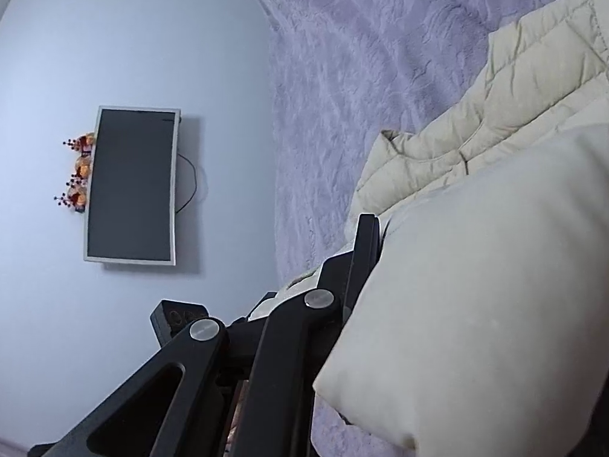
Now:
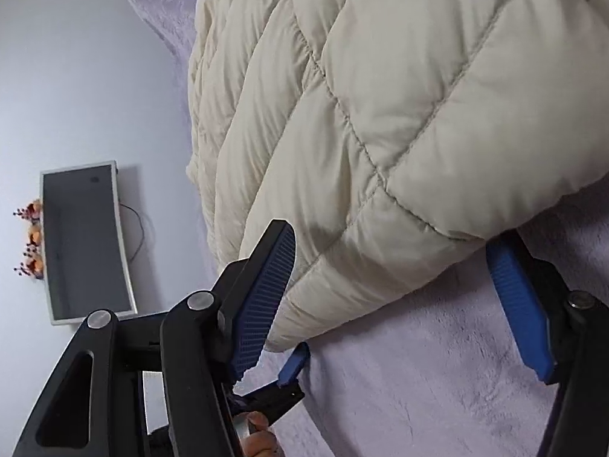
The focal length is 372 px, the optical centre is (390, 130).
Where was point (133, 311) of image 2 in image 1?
[174, 265]
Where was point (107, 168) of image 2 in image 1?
[171, 115]
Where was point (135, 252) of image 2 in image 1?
[184, 203]
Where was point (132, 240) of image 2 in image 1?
[183, 192]
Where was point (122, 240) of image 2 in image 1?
[174, 190]
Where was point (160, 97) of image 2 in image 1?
[236, 53]
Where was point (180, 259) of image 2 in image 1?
[228, 219]
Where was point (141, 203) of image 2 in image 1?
[199, 156]
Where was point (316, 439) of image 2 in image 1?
[364, 438]
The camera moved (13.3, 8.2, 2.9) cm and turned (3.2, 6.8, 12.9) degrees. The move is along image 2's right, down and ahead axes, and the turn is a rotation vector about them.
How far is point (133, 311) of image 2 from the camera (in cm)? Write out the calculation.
Same point in image 1: (174, 265)
Lens distortion: too large to triangulate
Depth by eye ≈ 104.4 cm
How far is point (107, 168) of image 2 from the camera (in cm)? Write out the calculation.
Same point in image 1: (171, 115)
Lens distortion: too large to triangulate
Depth by eye ≈ 130.4 cm
